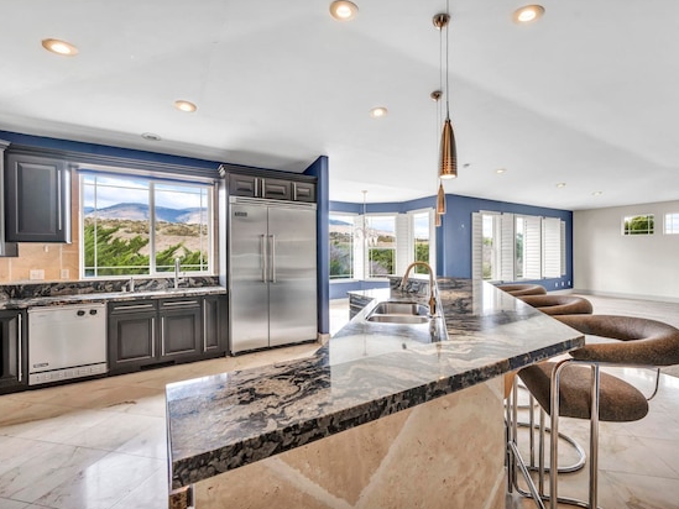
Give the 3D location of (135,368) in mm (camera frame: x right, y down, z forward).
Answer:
(-2161, 1223, 3564)

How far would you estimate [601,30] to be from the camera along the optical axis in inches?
76.6

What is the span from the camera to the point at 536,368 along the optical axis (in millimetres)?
1434

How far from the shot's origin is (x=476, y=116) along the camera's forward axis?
323cm

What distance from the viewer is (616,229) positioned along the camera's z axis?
8.20 m

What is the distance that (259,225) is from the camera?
412 cm

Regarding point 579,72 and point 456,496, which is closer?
point 456,496

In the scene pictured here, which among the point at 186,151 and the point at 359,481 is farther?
the point at 186,151

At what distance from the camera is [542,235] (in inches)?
336

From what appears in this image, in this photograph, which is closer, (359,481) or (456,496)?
(359,481)

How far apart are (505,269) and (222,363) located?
6.84 m

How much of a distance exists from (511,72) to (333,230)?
19.2ft

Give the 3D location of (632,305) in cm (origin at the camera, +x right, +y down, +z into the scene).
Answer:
(676, 118, 697)

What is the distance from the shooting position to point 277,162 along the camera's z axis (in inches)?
182

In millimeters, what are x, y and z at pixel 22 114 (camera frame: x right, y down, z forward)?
(-2856, -1271, 3109)

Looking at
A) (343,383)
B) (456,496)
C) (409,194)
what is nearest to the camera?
(343,383)

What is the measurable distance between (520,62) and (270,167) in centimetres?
345

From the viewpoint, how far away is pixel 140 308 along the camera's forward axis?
11.7 ft

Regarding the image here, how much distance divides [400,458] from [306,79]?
8.79 feet

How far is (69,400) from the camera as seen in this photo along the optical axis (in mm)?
2938

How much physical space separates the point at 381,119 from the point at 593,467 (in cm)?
310

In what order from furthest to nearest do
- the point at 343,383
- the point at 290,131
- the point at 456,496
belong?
the point at 290,131 > the point at 456,496 > the point at 343,383

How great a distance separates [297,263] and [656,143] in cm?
482
